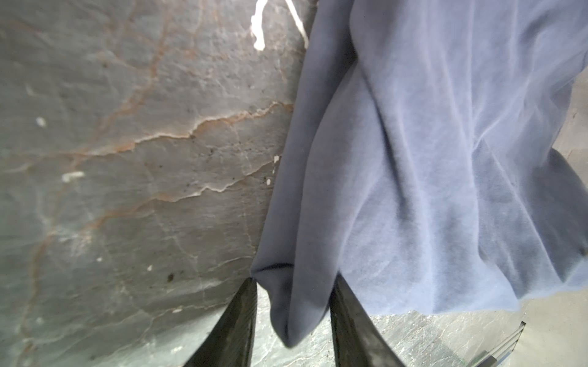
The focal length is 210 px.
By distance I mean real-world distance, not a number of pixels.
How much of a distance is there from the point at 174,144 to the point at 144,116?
0.011m

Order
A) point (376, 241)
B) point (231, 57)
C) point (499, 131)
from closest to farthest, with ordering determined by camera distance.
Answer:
point (231, 57) < point (376, 241) < point (499, 131)

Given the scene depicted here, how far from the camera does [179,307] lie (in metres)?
0.083

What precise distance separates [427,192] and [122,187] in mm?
121

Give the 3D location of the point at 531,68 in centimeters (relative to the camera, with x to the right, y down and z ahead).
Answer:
(14.5, -6.3, 12.5)

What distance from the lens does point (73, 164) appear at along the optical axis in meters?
0.059

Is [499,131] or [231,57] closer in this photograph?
[231,57]

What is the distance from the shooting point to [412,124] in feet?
0.271

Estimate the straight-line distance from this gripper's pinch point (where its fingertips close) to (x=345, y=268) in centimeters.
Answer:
2.8

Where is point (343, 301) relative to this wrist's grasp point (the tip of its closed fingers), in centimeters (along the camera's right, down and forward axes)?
(1.9, -0.7, -1.7)

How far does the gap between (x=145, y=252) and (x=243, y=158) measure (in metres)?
0.046

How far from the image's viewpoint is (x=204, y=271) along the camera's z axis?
0.084 m

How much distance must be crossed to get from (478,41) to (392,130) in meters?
0.070

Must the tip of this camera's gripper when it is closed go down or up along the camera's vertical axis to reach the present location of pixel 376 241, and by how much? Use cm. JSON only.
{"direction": "up", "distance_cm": 2.3}

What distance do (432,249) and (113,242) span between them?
0.468 ft

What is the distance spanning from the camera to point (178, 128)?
69 mm

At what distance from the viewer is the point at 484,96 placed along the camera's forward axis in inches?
4.37

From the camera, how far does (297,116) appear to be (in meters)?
0.084

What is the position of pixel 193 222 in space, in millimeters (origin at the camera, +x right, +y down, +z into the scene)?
(-38, 16, 78)

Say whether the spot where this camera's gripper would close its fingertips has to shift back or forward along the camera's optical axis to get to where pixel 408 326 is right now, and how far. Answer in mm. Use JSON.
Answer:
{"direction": "forward", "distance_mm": 95}

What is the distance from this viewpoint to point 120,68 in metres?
0.059

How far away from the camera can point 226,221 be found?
8.3 centimetres

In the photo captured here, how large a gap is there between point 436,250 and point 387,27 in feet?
0.346

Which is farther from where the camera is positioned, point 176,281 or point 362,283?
point 362,283

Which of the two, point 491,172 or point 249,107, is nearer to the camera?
point 249,107

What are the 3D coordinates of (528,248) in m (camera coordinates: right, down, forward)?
(0.168, 0.047, 0.147)

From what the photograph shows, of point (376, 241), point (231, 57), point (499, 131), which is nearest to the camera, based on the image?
point (231, 57)
